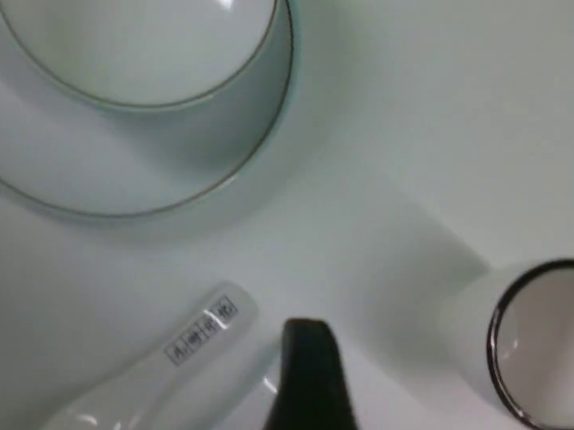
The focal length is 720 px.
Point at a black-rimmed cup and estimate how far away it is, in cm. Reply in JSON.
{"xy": [552, 339], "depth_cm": 35.4}
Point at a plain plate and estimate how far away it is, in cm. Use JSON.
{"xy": [47, 160], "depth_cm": 35.0}
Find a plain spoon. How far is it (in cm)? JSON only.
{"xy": [211, 419], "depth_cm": 36.1}
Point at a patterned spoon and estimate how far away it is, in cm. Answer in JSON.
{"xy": [175, 354], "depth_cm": 35.2}
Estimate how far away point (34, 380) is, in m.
0.35
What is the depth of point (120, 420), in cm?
35.0
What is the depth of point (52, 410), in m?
0.35
